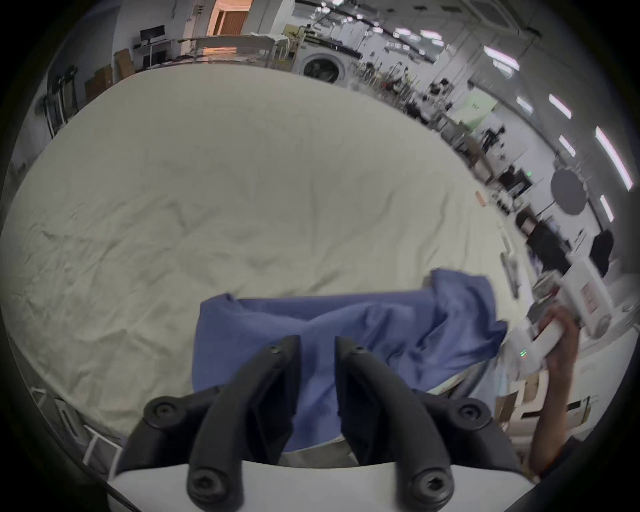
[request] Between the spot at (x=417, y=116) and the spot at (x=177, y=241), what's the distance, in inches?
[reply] 212.5 inches
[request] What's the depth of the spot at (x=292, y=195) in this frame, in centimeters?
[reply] 23.1 centimeters
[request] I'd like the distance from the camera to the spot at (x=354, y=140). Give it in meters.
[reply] 0.366 meters
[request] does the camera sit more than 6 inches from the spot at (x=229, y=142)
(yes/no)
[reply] Yes
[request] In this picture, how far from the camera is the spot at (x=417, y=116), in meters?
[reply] 3.426 meters
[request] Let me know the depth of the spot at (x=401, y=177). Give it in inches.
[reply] 14.2 inches
